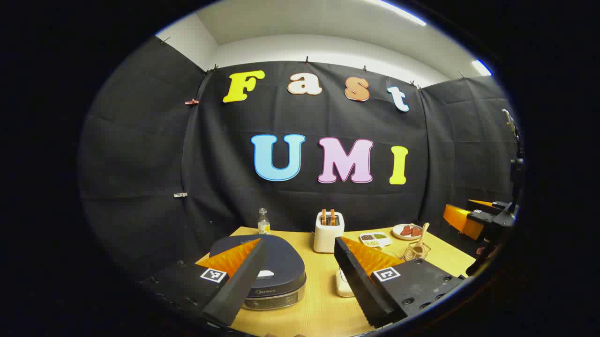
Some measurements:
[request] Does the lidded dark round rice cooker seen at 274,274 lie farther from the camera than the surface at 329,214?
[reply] no
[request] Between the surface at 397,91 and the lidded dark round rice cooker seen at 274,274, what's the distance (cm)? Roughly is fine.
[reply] 147 centimeters
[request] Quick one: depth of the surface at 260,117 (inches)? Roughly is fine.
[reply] 35 inches
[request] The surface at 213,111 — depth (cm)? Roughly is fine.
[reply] 87 centimeters
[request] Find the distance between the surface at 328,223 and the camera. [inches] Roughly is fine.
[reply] 25 inches
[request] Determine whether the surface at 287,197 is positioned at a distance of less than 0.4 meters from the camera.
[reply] no
